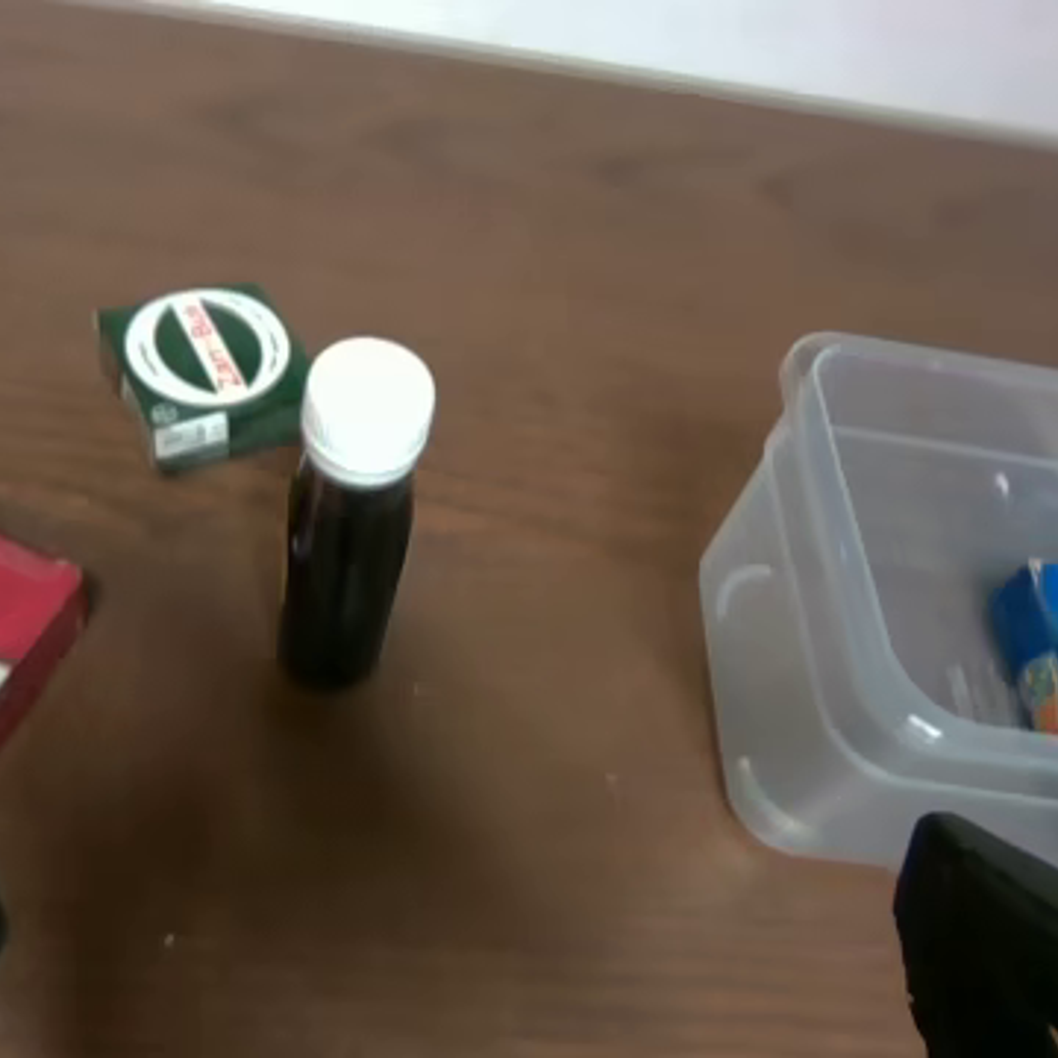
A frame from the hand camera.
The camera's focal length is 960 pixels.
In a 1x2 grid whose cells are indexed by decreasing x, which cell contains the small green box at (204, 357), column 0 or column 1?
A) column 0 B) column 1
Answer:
B) column 1
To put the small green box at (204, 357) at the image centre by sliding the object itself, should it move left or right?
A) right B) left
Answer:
A) right
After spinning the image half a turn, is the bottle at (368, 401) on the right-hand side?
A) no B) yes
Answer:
B) yes
